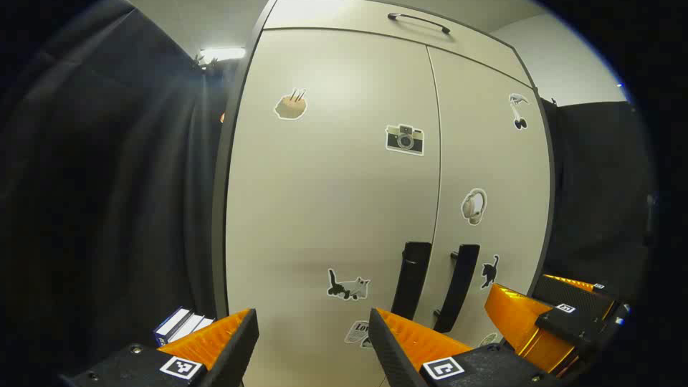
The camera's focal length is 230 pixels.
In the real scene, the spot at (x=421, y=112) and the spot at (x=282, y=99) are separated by 17cm, point to point.
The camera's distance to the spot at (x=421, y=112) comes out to 26cm.
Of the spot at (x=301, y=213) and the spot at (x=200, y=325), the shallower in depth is the spot at (x=301, y=213).
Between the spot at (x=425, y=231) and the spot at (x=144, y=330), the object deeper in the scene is the spot at (x=144, y=330).
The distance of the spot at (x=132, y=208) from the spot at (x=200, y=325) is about 44cm.
